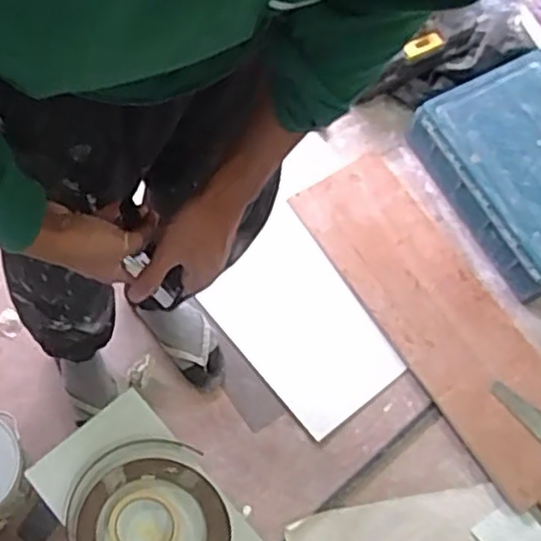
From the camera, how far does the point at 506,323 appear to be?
1.538m

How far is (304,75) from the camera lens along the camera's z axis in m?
0.546

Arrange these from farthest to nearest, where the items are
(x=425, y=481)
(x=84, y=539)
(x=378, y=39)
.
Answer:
(x=425, y=481)
(x=84, y=539)
(x=378, y=39)

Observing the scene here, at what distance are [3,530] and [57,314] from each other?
1.813 feet

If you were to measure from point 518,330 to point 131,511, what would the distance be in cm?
96.3

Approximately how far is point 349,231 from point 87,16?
47.78 inches

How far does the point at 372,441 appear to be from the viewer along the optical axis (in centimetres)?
137.9

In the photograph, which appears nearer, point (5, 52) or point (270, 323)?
point (5, 52)

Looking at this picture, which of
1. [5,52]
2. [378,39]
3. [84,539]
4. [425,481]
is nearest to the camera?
[5,52]

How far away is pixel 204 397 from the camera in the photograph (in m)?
1.361

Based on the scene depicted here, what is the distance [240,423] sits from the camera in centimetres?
134.3

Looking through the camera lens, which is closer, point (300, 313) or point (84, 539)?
point (84, 539)

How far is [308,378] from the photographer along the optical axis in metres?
1.424

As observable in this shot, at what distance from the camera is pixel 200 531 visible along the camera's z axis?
0.925m

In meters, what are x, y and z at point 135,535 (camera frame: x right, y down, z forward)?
(-0.186, 0.367, 0.897)

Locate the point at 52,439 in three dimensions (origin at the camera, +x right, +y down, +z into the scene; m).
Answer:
(-0.413, 0.321, 1.233)

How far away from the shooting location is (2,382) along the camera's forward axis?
1279 mm

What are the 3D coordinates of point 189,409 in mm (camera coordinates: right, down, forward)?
(-165, 282, 1353)

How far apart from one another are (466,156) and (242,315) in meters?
0.578

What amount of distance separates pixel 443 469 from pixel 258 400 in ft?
1.272

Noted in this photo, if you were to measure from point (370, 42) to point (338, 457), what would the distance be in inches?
39.08

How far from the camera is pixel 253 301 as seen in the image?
1489 millimetres
